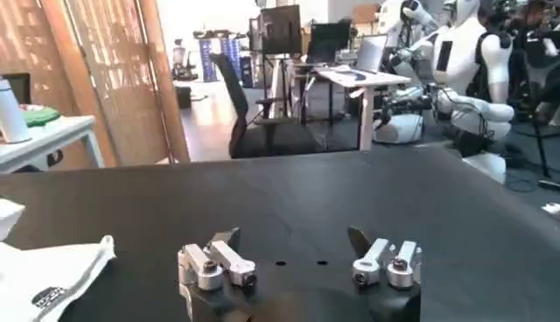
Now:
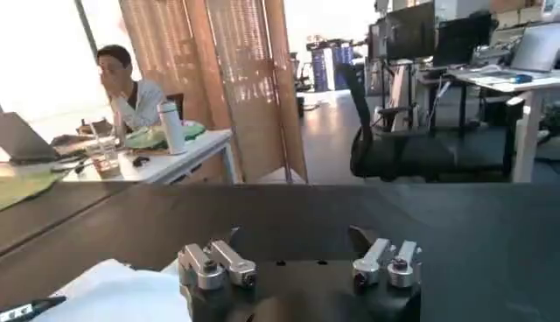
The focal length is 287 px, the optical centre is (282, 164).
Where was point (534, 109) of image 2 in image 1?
[368, 102]
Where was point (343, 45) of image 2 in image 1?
[230, 37]
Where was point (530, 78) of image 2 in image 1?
[364, 77]
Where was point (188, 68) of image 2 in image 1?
[37, 43]
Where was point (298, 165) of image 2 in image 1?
[182, 155]
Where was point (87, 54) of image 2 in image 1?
out of view
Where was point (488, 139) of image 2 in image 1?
[347, 127]
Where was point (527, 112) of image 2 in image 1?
[365, 104]
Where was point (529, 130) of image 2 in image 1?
[367, 118]
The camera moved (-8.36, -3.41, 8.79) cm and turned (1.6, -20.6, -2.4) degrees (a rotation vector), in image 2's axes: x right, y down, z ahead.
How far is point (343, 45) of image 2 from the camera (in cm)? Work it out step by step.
In image 1: (230, 37)
Lens distortion: small
Corrected for the turn = (230, 37) rotated by (-1.6, 20.6, 2.4) degrees = (339, 46)
Disparity in x = 339 − 343 = -4 px, too small to triangulate
Depth ≈ 604.4 cm
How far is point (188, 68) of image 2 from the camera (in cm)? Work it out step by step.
In image 1: (37, 43)
Lens distortion: small
Corrected for the turn = (37, 43) rotated by (-1.6, 20.6, 2.4) degrees = (183, 68)
Disparity in x = 183 − 188 = -5 px, too small to triangulate
Depth ≈ 257.0 cm
